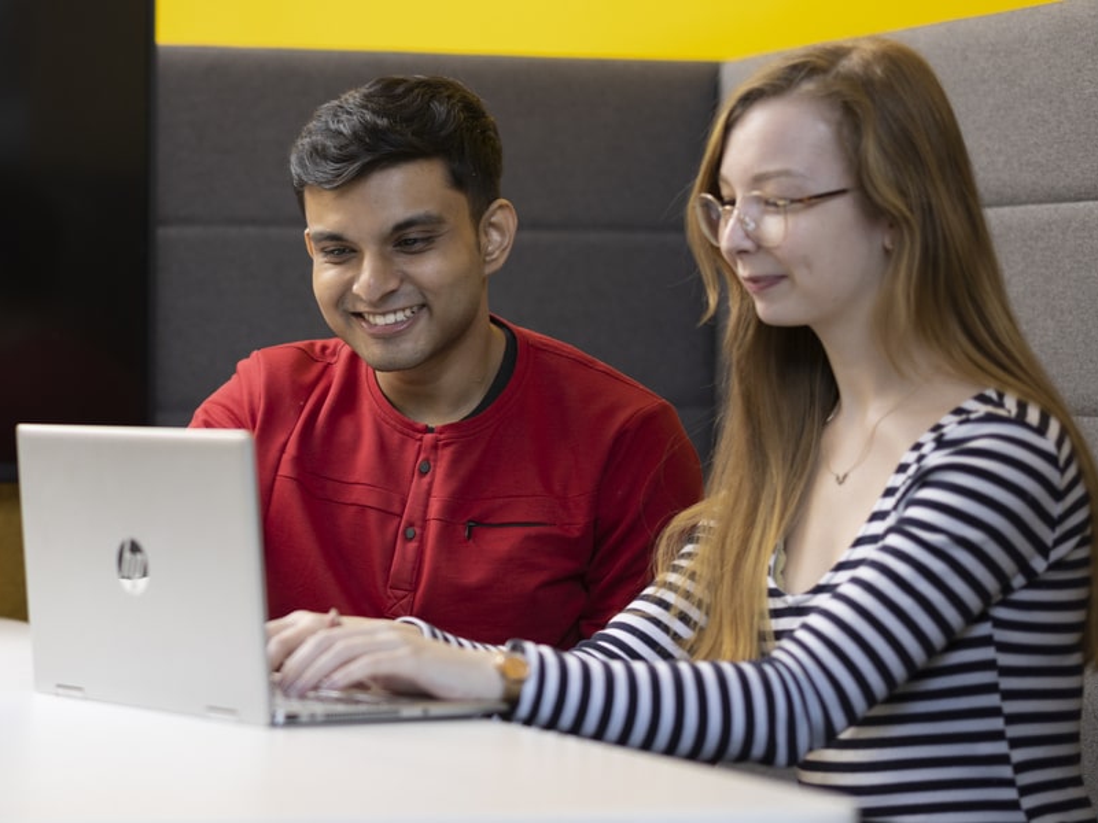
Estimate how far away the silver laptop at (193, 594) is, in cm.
154.8
